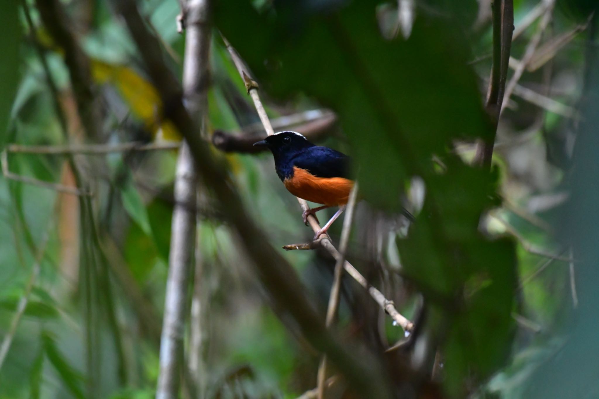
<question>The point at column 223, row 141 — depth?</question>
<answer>approx. 74.3 cm</answer>
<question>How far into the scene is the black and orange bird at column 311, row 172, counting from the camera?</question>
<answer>approx. 77.8 cm</answer>
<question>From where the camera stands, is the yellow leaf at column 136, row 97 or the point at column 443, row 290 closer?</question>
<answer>the point at column 443, row 290</answer>
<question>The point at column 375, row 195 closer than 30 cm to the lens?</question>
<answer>no</answer>
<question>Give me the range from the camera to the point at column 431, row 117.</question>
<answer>approx. 37.6 cm</answer>
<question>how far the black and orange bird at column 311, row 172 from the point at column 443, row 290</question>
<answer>approx. 38.6 cm</answer>
